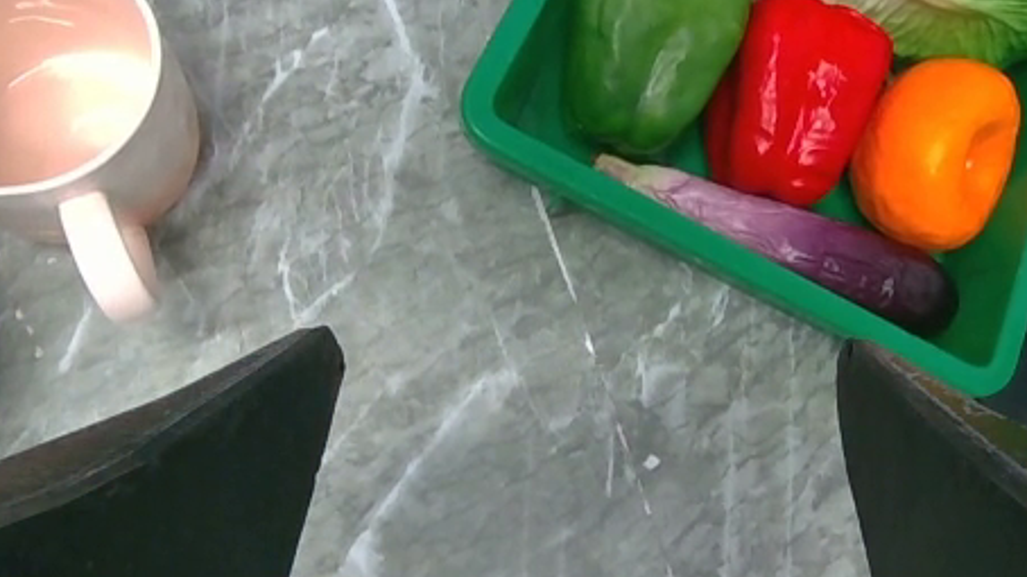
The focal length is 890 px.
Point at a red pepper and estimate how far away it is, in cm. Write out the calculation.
Location: (790, 107)
Endpoints: (753, 192), (835, 6)
Size in pixels = √((835 - 753)² + (192 - 6)²) = 203 px
Physical size ≈ 8.3 cm
Depth = focal length · physical size / size in pixels = 890 · 8.3 / 203 = 36.4 cm
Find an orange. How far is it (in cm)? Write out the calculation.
Location: (930, 164)
Endpoints: (899, 240), (975, 62)
Size in pixels = √((975 - 899)² + (240 - 62)²) = 194 px
Physical size ≈ 8.3 cm
Depth = focal length · physical size / size in pixels = 890 · 8.3 / 194 = 38.1 cm
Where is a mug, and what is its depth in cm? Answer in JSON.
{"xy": [46, 107], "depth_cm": 33.7}
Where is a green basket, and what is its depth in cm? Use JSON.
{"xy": [514, 91], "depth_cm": 35.5}
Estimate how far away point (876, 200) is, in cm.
38.0
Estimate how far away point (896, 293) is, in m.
0.374
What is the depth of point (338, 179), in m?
0.365
